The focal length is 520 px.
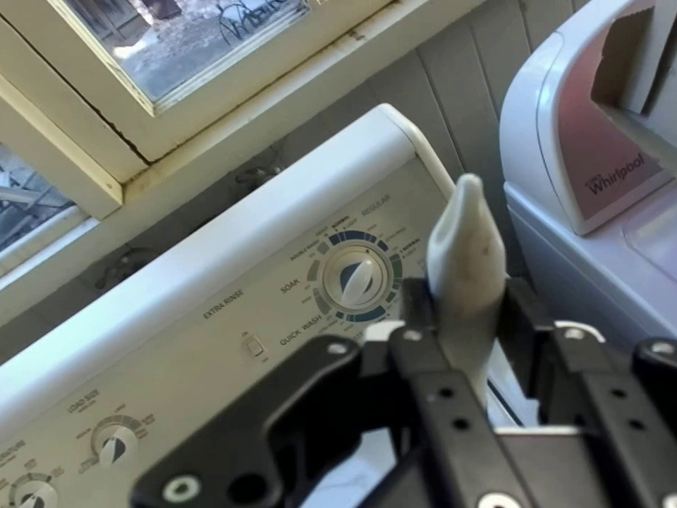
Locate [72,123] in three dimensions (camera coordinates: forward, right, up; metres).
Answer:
(0.626, -0.310, 0.152)

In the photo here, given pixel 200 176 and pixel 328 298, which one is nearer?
pixel 328 298

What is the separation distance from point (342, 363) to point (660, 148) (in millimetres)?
379

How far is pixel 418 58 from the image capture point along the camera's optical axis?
728 millimetres

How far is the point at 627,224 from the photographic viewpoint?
52.1 centimetres

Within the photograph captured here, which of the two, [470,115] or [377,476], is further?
[470,115]

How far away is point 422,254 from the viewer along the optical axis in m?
0.509

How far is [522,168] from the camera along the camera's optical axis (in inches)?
22.84

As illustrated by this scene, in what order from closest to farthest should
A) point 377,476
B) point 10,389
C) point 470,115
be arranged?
1. point 377,476
2. point 10,389
3. point 470,115

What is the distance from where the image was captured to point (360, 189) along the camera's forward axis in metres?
0.492

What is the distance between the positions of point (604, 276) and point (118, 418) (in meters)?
0.499

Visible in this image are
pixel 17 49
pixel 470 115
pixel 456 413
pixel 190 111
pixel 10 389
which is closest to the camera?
pixel 456 413

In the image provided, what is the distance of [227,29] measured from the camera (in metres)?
0.669

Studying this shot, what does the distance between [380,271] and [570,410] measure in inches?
15.86

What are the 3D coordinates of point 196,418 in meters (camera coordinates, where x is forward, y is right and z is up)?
(0.520, -0.140, -0.163)

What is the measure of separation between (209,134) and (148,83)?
0.096 metres

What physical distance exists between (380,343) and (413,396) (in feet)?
0.117

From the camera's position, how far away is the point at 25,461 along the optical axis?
517mm

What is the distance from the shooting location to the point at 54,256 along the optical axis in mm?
666

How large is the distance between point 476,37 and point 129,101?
0.481 meters

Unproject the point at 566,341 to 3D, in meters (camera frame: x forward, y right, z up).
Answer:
(0.121, 0.055, -0.021)

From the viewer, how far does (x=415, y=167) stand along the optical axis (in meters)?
0.495

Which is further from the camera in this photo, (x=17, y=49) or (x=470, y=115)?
(x=470, y=115)
